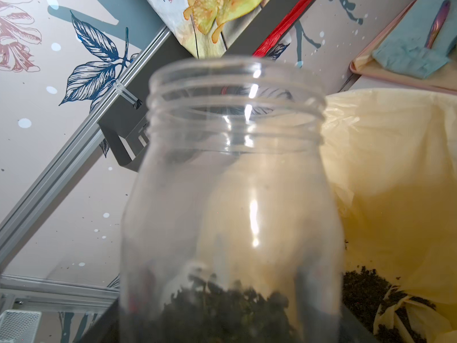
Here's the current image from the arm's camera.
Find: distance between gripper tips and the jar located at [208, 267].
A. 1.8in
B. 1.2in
B. 1.2in
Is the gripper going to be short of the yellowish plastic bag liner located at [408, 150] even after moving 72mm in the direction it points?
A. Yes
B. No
A. Yes
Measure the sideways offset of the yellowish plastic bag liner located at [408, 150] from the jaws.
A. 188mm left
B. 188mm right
B. 188mm right
